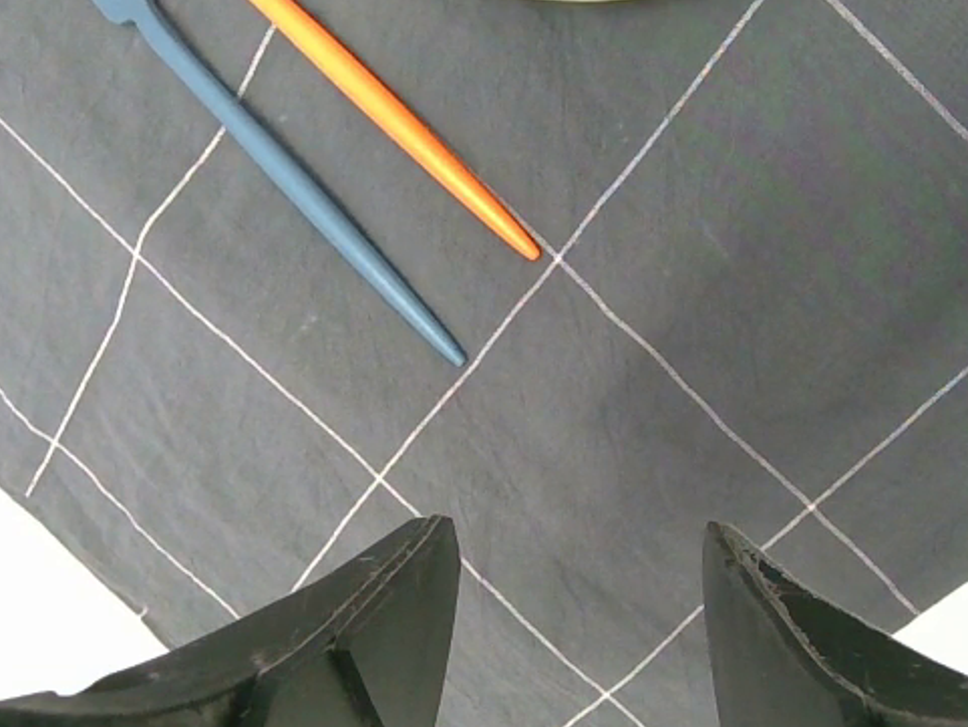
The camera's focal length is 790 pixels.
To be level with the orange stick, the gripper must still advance 126 millimeters.
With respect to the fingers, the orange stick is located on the left.
